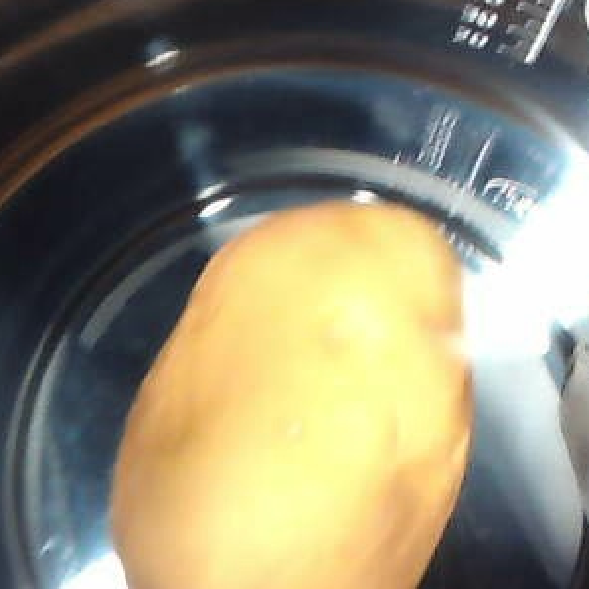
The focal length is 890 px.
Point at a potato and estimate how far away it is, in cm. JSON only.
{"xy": [293, 453], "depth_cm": 13.7}
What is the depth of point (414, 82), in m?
0.207
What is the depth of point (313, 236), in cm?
15.5
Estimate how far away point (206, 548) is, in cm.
13.8
